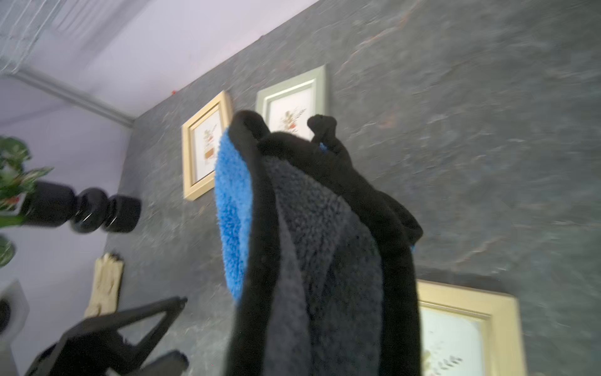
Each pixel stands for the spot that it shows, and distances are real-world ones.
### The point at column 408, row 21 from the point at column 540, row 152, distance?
approximately 24.5 cm

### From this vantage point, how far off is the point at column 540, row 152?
approximately 21.4 cm

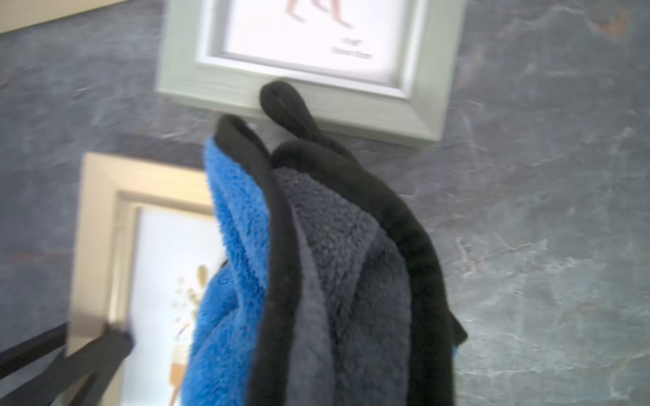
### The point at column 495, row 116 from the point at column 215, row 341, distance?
approximately 16.9 cm

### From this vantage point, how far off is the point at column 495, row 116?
approximately 13.2 cm

